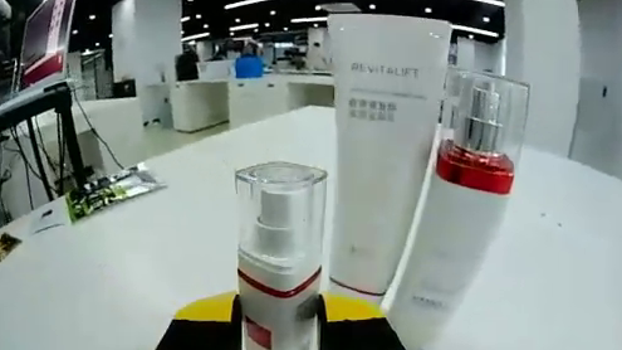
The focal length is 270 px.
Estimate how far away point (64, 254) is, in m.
0.21
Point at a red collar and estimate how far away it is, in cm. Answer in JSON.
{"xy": [475, 170], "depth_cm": 8.5}
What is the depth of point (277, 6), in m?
5.09
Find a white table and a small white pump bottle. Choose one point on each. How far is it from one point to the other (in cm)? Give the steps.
White table: pixel (101, 297), depth: about 17.1 cm
Small white pump bottle: pixel (278, 272), depth: about 8.8 cm
Difference in the image plane: about 16.5 cm
Depth difference = 17.1 - 8.8 = 8.3 cm
Total distance = sqrt(difference in the image plane^2 + depth difference^2) = sqrt(16.5^2 + 8.3^2) = 18.5 cm
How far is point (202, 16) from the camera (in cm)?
505.3
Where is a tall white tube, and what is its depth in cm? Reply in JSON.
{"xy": [382, 152], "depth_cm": 11.5}
